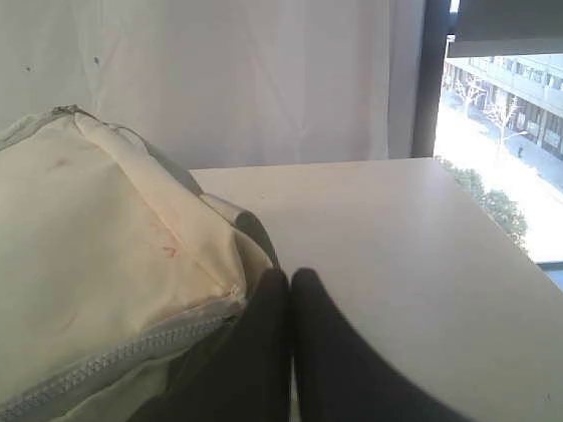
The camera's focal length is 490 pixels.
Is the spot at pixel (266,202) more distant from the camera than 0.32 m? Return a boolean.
True
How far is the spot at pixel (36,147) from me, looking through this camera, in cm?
Around 40.4 cm.
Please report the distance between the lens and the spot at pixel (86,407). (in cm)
Around 22.2 cm.
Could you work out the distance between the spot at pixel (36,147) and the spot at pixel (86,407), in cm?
Around 25.5 cm.
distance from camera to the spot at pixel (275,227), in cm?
Around 58.6 cm.
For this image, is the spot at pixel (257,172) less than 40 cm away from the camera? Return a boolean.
False
